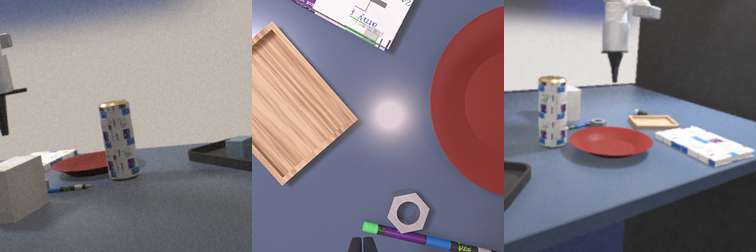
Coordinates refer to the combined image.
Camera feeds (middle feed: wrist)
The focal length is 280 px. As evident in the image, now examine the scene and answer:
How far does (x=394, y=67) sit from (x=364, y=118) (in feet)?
0.17

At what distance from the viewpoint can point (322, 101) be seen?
0.25m

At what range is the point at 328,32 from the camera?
0.814 feet

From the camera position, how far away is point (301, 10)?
9.66 inches

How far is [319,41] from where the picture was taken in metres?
0.25

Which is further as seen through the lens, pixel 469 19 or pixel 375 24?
pixel 469 19

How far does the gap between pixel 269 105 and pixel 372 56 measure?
0.10m

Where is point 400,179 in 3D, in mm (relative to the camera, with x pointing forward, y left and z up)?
(257, -20, -49)

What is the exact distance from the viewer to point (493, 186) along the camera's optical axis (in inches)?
9.62

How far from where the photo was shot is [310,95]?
0.24 m

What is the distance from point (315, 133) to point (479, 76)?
0.16 meters

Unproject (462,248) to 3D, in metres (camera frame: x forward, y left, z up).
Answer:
(0.255, -0.076, -0.110)

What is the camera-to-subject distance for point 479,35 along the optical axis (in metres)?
0.24

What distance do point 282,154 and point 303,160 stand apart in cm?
2.2

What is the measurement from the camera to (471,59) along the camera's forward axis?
250mm
